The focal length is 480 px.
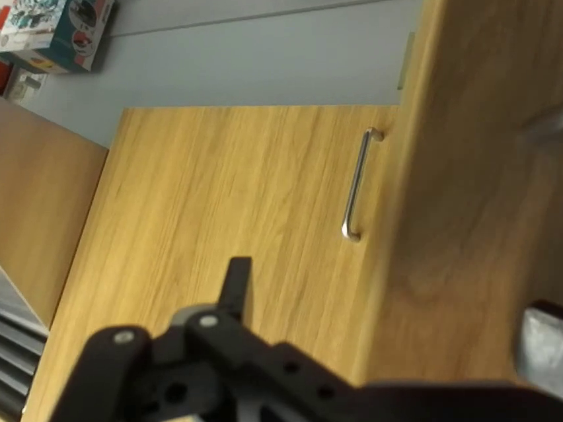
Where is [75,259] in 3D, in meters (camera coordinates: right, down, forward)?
(-0.286, 0.067, 0.676)

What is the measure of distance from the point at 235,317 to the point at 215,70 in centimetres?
111.3

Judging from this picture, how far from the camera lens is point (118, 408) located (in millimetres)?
89

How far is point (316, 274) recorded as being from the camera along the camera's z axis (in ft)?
1.553

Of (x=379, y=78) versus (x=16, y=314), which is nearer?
(x=16, y=314)

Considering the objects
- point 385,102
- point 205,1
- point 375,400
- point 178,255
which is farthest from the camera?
point 205,1

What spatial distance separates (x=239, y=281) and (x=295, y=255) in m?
0.359

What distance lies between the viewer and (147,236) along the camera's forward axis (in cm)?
61.5

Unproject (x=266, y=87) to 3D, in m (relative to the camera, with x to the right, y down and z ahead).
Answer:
(-0.033, -0.271, 1.065)

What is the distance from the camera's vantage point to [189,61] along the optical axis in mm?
1219

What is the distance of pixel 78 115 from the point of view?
4.659 ft

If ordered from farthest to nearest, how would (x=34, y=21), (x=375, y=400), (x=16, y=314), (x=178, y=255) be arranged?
(x=34, y=21) → (x=16, y=314) → (x=178, y=255) → (x=375, y=400)

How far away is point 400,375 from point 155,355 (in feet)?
0.221

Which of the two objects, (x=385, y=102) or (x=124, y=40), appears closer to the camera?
(x=385, y=102)

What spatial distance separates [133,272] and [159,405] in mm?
521

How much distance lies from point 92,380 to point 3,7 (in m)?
1.811

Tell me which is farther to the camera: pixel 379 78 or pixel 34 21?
pixel 34 21

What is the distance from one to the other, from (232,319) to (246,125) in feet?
1.561

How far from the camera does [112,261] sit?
2.091 ft

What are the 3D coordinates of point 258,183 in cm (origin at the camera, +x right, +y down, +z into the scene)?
(-2.6, -3.1, 54.3)

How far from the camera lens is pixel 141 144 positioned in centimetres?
66.8

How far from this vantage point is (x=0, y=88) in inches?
65.78

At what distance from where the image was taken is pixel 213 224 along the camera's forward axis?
22.11 inches
